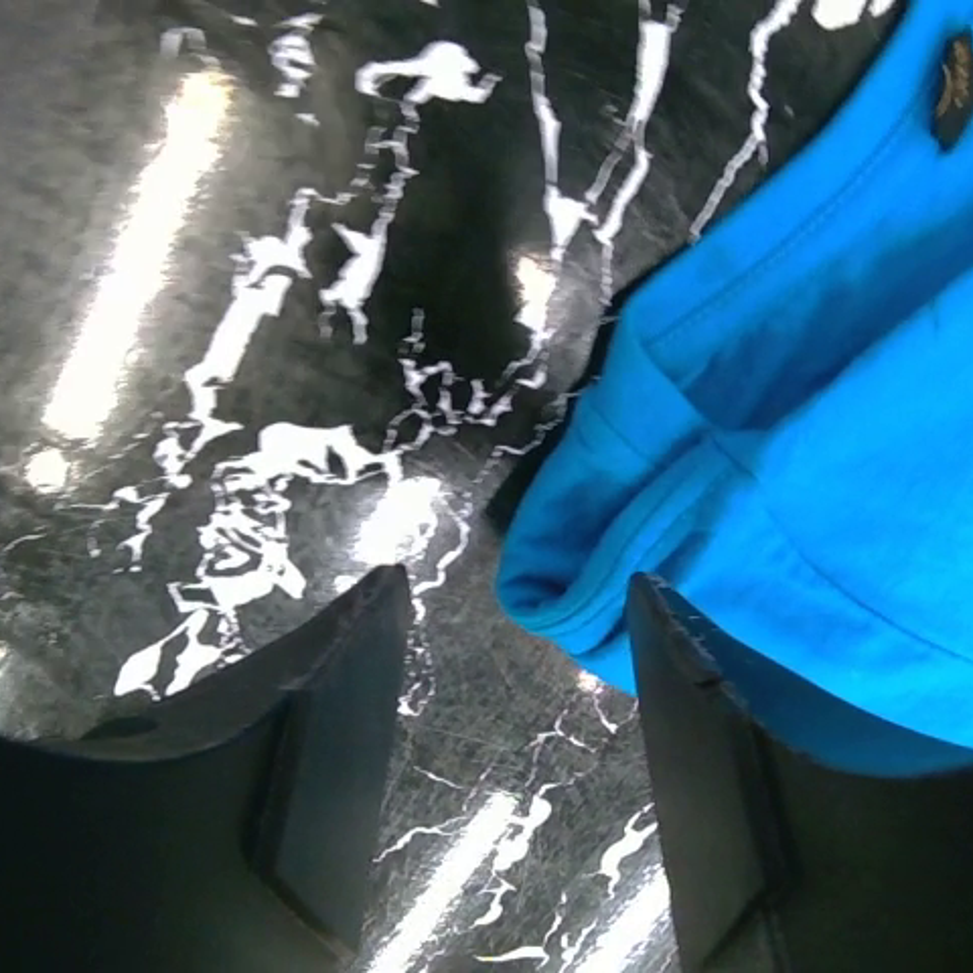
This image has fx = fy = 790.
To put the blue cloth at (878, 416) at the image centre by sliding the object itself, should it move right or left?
left
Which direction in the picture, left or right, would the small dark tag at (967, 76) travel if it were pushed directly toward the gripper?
left
